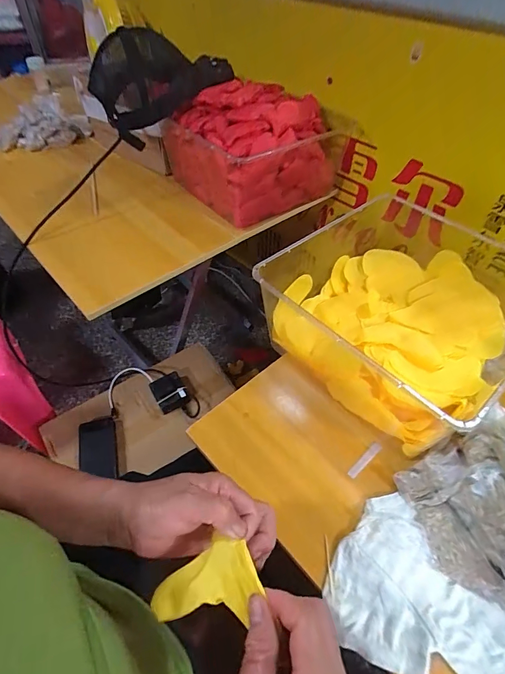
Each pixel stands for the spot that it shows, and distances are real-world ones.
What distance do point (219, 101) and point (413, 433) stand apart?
25.27 inches

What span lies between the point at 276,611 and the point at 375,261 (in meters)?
0.517

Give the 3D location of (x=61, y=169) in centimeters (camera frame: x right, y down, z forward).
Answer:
(-45.8, -40.2, 88.9)

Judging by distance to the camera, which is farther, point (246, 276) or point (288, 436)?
point (246, 276)

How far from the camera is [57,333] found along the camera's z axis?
4.027 feet

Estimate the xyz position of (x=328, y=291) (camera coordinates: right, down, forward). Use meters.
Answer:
(0.128, -0.076, 0.619)

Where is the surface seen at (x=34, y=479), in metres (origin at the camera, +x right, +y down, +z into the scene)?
(-0.189, 0.123, 0.322)

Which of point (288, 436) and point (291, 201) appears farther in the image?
point (291, 201)

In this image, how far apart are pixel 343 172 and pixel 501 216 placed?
333 mm

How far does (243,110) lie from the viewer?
67.1cm

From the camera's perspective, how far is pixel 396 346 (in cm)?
51.4

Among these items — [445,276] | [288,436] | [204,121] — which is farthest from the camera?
[204,121]

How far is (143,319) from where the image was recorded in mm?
1264

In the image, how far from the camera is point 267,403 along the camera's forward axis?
1.660ft

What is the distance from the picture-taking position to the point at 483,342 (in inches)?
20.67

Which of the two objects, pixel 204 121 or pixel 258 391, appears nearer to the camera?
pixel 258 391

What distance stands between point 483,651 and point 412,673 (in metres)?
0.072

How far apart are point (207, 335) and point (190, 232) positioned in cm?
58.3

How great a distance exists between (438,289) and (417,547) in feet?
1.211

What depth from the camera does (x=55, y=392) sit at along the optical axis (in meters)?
1.088

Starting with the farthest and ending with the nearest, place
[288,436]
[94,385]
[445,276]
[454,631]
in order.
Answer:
[94,385] > [445,276] > [288,436] > [454,631]

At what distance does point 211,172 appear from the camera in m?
0.687

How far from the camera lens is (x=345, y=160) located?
79.2 cm
